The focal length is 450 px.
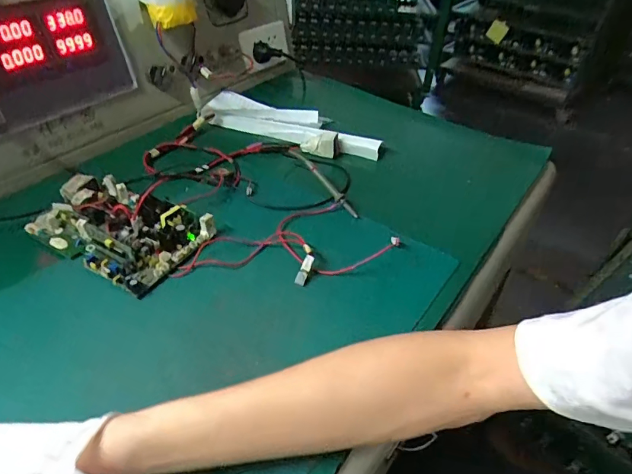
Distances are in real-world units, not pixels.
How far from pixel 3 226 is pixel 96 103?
0.754ft

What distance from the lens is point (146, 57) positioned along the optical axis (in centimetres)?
72.5

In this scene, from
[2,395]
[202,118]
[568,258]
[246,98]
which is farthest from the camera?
[568,258]

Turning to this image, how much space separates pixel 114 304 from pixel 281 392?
0.799 feet

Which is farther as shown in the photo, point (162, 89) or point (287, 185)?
point (162, 89)

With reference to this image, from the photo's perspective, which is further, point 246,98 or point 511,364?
point 246,98

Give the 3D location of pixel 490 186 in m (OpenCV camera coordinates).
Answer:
(0.338, -0.097, 0.863)

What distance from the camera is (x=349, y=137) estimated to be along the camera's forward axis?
0.69 m

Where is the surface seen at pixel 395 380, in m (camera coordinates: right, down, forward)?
(0.055, 0.099, 0.308)

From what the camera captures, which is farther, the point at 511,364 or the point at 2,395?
the point at 2,395

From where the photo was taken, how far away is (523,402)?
0.30 m

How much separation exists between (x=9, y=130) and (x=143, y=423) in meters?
0.50

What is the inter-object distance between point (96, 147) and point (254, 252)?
34.6cm

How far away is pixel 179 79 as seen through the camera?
763mm

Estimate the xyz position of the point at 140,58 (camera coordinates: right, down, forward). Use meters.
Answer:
(-0.283, -0.289, 0.719)

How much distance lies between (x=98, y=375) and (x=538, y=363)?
1.244ft

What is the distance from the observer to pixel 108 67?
2.216 ft

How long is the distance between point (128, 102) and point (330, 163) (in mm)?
338

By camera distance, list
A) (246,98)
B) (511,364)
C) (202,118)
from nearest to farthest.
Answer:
(511,364)
(202,118)
(246,98)

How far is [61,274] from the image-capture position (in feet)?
1.58

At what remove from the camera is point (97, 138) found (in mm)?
676

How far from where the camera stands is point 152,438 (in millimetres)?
276

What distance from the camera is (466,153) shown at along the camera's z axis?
798 millimetres
